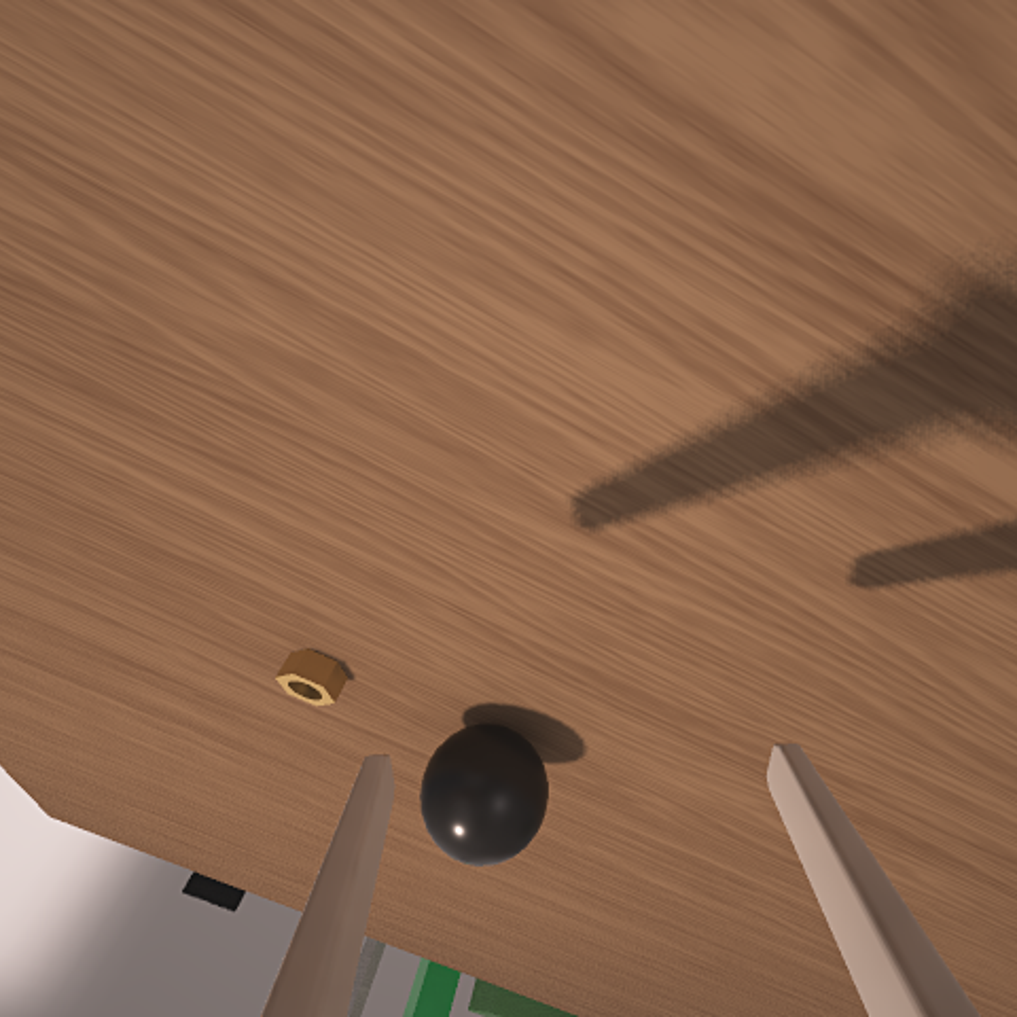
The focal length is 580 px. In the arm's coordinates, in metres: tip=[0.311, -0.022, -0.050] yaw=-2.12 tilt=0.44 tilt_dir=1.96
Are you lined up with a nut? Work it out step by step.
Nut: at (312, 672)
Where the gripper would land: (626, 542)
Offset right in the picture ≈ -0.096 m
Offset up in the picture ≈ -0.086 m
Picture right, in the arm's axes = (cos(yaw), sin(yaw)) = (cos(-2.12), sin(-2.12)) = (-0.522, -0.853)
Picture up, in the arm's axes = (-sin(yaw), cos(yaw)) = (0.853, -0.522)
Move = offset right × picture right + offset up × picture up = -0.096 × (-0.522, -0.853) + (-0.086) × (0.853, -0.522) = (-0.023, 0.127) m
New position = tip + move = (0.311, -0.022) + (-0.023, 0.127) = (0.288, 0.105) m
Length of the move = √((-0.023)² + 0.127²) = 0.129 m
Lined up (within 0.02 m)? 0.129 ≥ 0.02, so no
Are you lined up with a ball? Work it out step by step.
Ball: at (484, 795)
Where the gripper would land: (626, 542)
Offset right in the picture ≈ -0.029 m
Offset up in the picture ≈ -0.091 m
Picture right, in the arm's axes = (cos(yaw), sin(yaw)) = (cos(-2.12), sin(-2.12)) = (-0.522, -0.853)
Picture up, in the arm's axes = (-sin(yaw), cos(yaw)) = (0.853, -0.522)
Move = offset right × picture right + offset up × picture up = -0.029 × (-0.522, -0.853) + (-0.091) × (0.853, -0.522) = (-0.062, 0.072) m
New position = tip + move = (0.311, -0.022) + (-0.062, 0.072) = (0.249, 0.050) m
Length of the move = √((-0.062)² + 0.072²) = 0.095 m
Lined up (within 0.02 m)? 0.095 ≥ 0.02, so no
